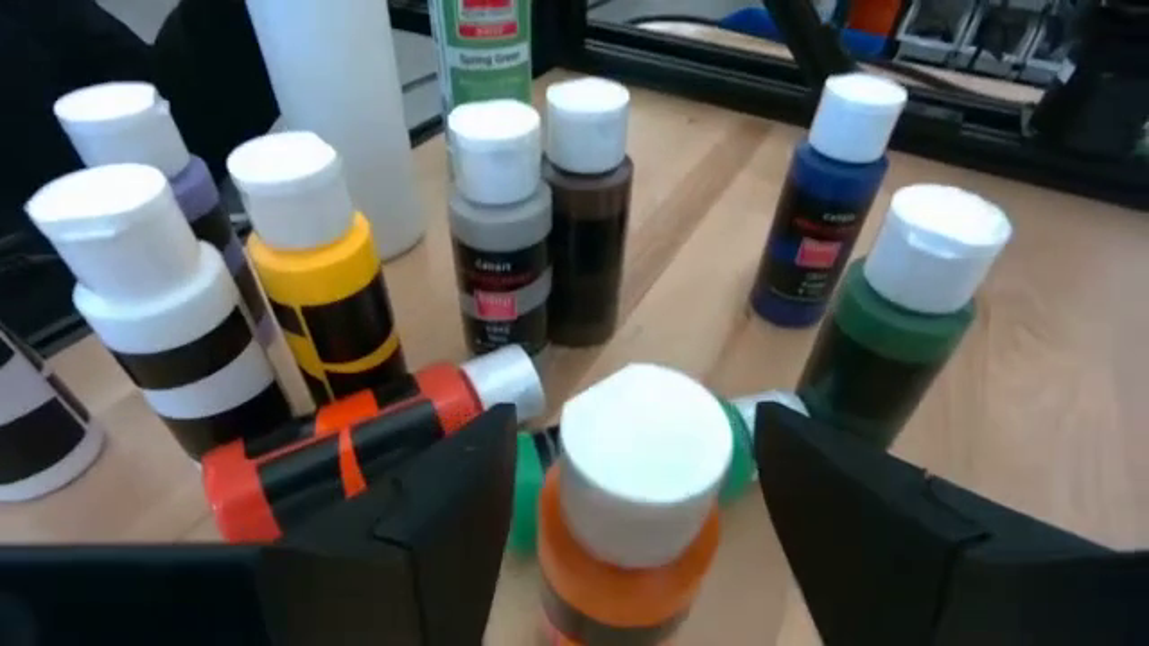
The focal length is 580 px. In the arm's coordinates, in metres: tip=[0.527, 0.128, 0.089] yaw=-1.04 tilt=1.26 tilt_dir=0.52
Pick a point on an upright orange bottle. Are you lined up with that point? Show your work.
Upright orange bottle: pixel (634, 485)
Going straight down, the gripper lands at: (633, 424)
Gap right in the picture ≈ -0.004 m
Gap up in the picture ≈ -0.024 m
Picture right, in the arm's axes = (cos(yaw), sin(yaw)) = (cos(-1.04), sin(-1.04)) = (0.506, -0.862)
Picture up, in the arm's axes = (-sin(yaw), cos(yaw)) = (0.862, 0.506)
Move = gap right · picture right + gap up · picture up = -0.004 · (0.506, -0.862) + (-0.024) · (0.862, 0.506) = (-0.023, -0.009) m
Goal = tip + move = (0.527, 0.128) + (-0.023, -0.009) = (0.504, 0.119) m
Length of the move = √((-0.023)² + (-0.009)²) = 0.025 m
Lined up (within 0.02 m)? 0.025 ≥ 0.02, so no
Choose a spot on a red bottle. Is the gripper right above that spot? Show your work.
Red bottle: pixel (333, 458)
Going straight down, the gripper lands at: (633, 424)
Gap right in the picture ≈ -0.077 m
Gap up in the picture ≈ 0.029 m (as if seen from straight overhead; perspective puts the point's pixel below the landing spot)
Picture right, in the arm's axes = (cos(yaw), sin(yaw)) = (cos(-1.04), sin(-1.04)) = (0.506, -0.862)
Picture up, in the arm's axes = (-sin(yaw), cos(yaw)) = (0.862, 0.506)
Move = gap right · picture right + gap up · picture up = -0.077 · (0.506, -0.862) + 0.029 · (0.862, 0.506) = (-0.014, 0.081) m
Goal = tip + move = (0.527, 0.128) + (-0.014, 0.081) = (0.513, 0.209) m
Length of the move = √((-0.014)² + 0.081²) = 0.082 m
Lined up (within 0.02 m)? 0.082 ≥ 0.02, so no
